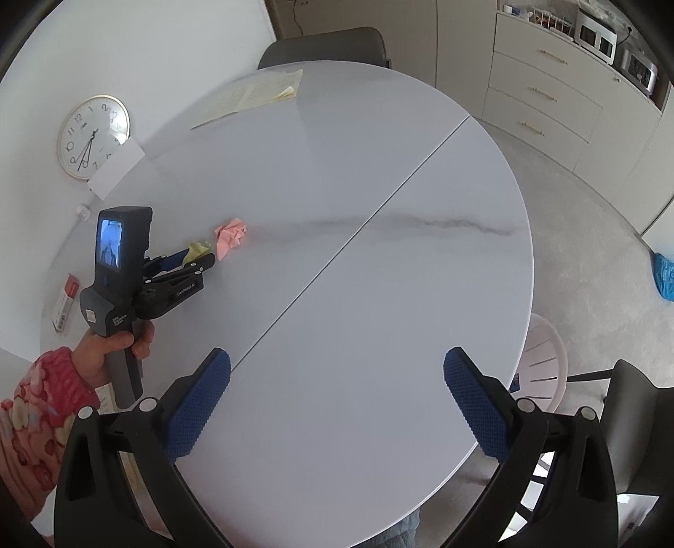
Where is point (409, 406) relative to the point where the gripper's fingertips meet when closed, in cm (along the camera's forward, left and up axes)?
(8.9, -6.8, -8.5)

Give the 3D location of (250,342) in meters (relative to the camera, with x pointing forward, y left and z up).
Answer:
(0.270, 0.095, -0.071)

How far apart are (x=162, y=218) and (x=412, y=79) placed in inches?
25.20

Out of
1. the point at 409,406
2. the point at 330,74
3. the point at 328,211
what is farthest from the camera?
the point at 330,74

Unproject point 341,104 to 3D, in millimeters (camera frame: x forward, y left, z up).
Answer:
(454, -11, 361)

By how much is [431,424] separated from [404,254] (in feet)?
0.604

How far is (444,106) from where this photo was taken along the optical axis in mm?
414

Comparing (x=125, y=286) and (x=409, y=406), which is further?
(x=409, y=406)

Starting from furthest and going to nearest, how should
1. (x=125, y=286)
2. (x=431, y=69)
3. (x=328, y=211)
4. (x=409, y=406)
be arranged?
1. (x=431, y=69)
2. (x=328, y=211)
3. (x=409, y=406)
4. (x=125, y=286)

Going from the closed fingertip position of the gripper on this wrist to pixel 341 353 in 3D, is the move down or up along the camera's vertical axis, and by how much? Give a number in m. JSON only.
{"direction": "down", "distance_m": 0.038}

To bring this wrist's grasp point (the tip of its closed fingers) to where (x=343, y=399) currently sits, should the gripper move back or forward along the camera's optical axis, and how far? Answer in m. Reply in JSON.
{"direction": "forward", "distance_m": 0.102}

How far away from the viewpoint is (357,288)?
0.278m

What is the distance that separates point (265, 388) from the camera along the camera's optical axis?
24.6 cm

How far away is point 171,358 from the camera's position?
27.4 centimetres

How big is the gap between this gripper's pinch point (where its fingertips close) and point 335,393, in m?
0.130

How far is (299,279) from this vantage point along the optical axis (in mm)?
293

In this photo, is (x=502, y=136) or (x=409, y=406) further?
(x=502, y=136)

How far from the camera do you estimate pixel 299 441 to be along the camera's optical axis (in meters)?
0.218

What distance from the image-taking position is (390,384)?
23.0cm

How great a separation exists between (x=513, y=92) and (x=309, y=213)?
181.5cm

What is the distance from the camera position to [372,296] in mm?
271

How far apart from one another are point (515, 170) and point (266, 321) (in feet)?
5.622

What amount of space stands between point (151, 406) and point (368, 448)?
208mm

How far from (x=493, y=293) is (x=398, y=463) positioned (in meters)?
0.204

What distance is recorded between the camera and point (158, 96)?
522 mm

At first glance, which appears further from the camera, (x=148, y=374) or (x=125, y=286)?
(x=148, y=374)

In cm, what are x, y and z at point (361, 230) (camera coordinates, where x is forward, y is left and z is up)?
(30.8, -3.0, 5.6)
